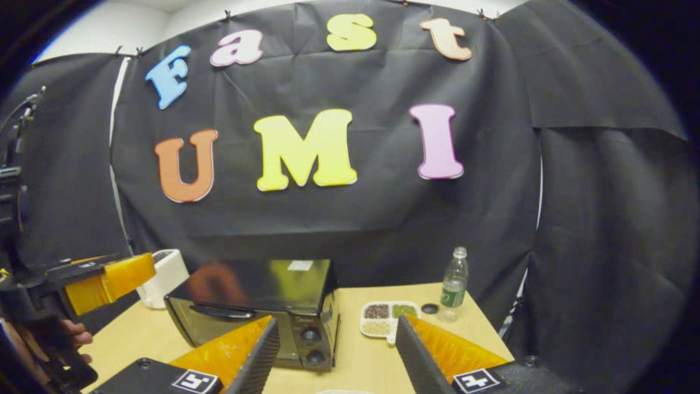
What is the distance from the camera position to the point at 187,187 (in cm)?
79.6

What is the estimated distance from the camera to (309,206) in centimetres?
82.4

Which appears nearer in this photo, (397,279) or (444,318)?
(444,318)

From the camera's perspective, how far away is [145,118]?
2.360 feet

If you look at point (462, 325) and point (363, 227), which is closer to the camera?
point (462, 325)

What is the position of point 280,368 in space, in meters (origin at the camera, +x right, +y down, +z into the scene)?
(-0.147, 0.412, 0.382)

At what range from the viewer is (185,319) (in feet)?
1.176

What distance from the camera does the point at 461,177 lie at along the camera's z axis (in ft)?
2.625

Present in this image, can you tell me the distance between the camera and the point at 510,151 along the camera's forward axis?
78.1 cm

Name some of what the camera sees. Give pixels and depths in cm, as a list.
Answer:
- divided tray (390, 318): 53.8 cm
- bottle (454, 275): 49.9 cm
- tabletop (373, 369): 37.9 cm

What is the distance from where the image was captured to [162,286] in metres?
0.541

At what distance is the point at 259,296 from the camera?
383 millimetres

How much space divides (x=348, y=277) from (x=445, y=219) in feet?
1.384

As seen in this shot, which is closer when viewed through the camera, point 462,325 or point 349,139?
point 462,325

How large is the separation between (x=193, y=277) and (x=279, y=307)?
26.3 centimetres

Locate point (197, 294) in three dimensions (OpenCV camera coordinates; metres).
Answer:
(-0.303, 0.210, 0.375)

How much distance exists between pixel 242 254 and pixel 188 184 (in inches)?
14.90

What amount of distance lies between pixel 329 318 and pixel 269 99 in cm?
81.3
